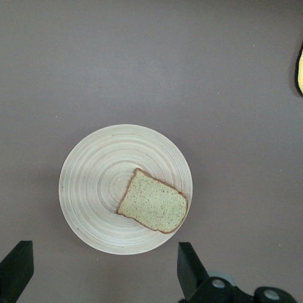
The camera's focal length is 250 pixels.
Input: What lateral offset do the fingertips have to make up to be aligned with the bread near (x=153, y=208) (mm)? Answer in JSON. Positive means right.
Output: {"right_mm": 80}
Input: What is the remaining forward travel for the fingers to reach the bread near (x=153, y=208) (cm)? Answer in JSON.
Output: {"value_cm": 37.8}
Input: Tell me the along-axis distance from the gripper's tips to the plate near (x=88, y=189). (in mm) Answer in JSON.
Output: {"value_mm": 397}
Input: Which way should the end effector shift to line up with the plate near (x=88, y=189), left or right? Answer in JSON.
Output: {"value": "left"}
